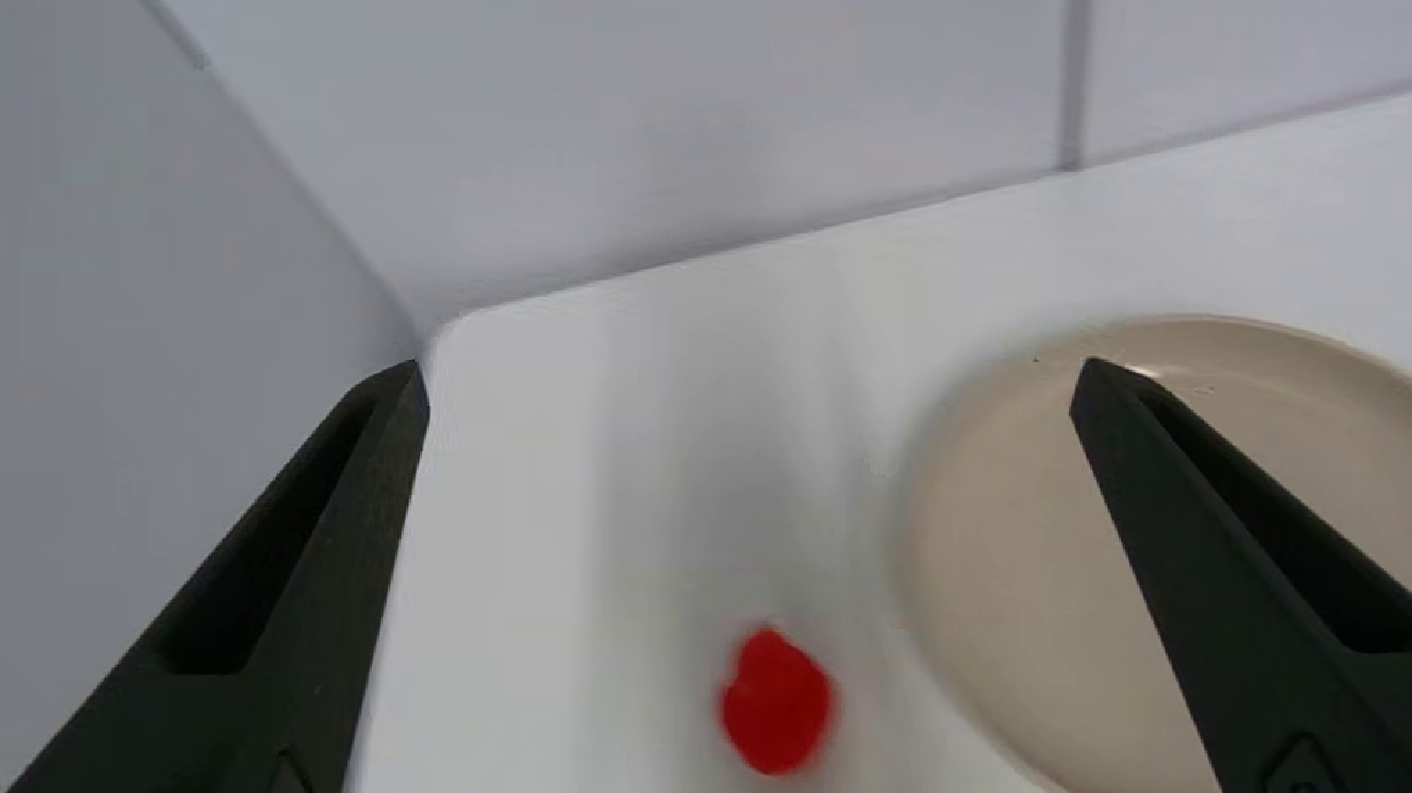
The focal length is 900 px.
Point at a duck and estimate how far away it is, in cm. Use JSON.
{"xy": [777, 703], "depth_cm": 33.7}
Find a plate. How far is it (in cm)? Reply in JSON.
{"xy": [1043, 612], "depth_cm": 34.9}
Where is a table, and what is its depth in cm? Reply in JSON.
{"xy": [624, 474], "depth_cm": 44.9}
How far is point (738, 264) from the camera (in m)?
0.511
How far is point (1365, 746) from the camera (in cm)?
7.0
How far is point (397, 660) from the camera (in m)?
0.423
